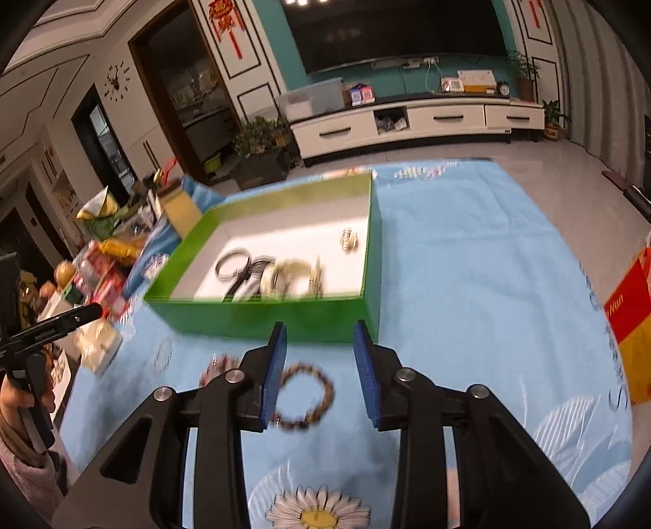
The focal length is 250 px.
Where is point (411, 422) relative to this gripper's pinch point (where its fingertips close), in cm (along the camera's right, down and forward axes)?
(2.4, 0.7, -7.3)

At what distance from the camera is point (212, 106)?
3219mm

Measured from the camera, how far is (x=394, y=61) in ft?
4.583

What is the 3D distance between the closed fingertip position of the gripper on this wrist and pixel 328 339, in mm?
93

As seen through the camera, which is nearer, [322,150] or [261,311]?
[261,311]

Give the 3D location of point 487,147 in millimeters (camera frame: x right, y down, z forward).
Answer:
(1228, -865, 1409)

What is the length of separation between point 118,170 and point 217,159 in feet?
5.713

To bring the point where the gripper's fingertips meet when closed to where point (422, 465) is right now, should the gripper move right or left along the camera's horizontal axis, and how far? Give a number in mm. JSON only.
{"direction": "right", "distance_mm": 23}

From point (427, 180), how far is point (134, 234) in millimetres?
679

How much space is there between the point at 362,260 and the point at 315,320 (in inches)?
4.84

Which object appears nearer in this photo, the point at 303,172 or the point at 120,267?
the point at 120,267

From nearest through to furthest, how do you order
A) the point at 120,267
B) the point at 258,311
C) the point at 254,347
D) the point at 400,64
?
1. the point at 258,311
2. the point at 254,347
3. the point at 120,267
4. the point at 400,64

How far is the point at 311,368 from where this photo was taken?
0.214 meters

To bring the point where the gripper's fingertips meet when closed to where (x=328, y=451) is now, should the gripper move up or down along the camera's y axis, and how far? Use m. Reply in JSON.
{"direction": "down", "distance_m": 0.107}

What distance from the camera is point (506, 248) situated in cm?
23.7

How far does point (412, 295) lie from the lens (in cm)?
24.0

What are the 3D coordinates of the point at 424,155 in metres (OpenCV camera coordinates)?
(0.708, -0.753, 1.512)

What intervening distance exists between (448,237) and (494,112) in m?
1.811

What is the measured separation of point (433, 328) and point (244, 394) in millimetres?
187

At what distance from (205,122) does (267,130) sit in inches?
68.62

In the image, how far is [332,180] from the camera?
12.77 inches

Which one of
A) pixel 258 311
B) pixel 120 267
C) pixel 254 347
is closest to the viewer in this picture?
pixel 258 311

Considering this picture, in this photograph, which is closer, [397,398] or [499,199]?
[397,398]

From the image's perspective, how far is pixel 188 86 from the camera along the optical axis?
2887 mm

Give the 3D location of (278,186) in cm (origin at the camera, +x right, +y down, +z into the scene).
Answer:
(-9.8, -17.5, 54.2)

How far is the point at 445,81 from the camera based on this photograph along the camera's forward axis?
4.512 ft

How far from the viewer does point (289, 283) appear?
302 millimetres
